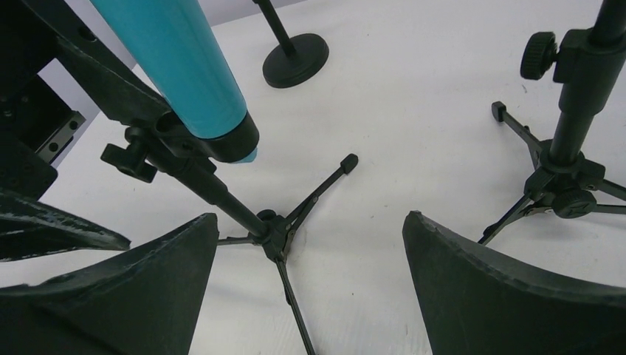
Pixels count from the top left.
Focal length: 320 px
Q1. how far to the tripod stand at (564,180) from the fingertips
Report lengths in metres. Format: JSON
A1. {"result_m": 0.167}

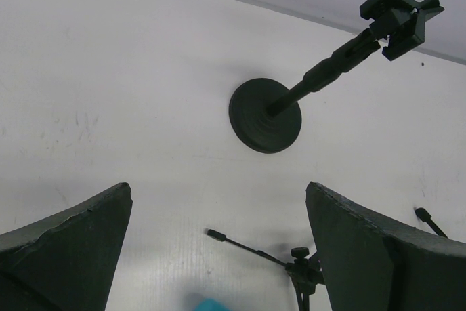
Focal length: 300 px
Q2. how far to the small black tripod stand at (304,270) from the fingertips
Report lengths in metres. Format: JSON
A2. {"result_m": 0.241}

